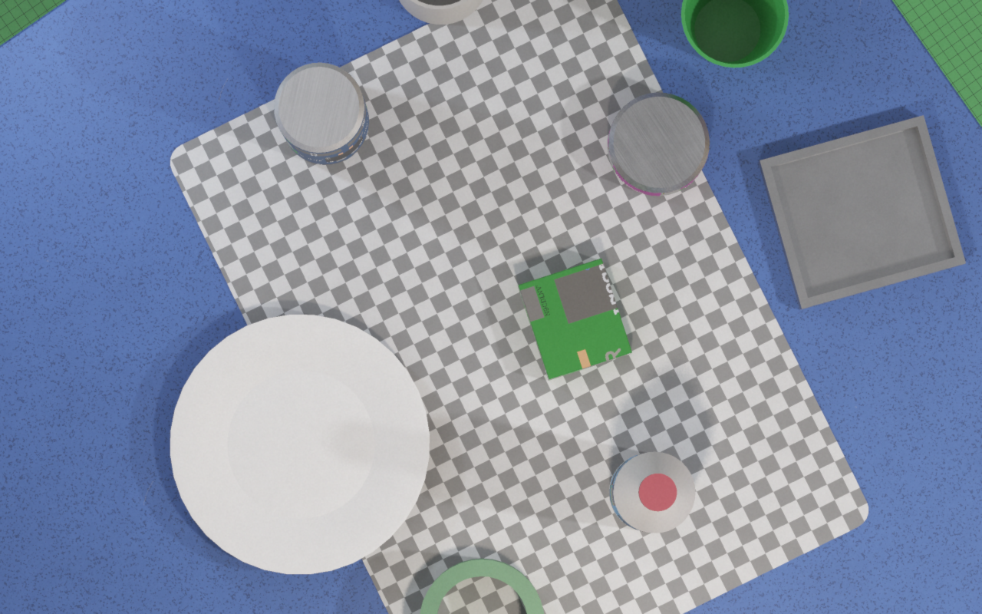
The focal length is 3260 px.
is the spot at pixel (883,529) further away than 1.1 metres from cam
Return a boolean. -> true
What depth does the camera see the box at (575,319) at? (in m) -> approx. 2.73 metres
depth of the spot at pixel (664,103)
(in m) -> approx. 2.74 metres
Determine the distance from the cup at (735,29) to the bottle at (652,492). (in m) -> approx. 0.44 metres
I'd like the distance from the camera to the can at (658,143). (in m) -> approx. 2.74 metres
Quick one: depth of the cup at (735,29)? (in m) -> approx. 2.77 metres
